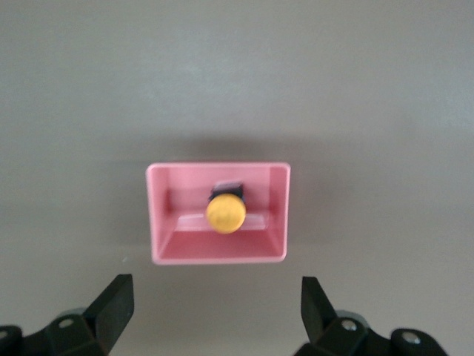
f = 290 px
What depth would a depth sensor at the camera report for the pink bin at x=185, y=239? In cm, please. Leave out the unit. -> 35.5
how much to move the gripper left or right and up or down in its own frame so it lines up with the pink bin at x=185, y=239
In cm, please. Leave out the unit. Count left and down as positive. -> +5.3, +3.7
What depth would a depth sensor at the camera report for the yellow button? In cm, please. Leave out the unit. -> 28.5
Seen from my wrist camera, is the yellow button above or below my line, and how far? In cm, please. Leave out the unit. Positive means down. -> -1.5
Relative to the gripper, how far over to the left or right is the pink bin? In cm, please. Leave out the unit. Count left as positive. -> +5.3
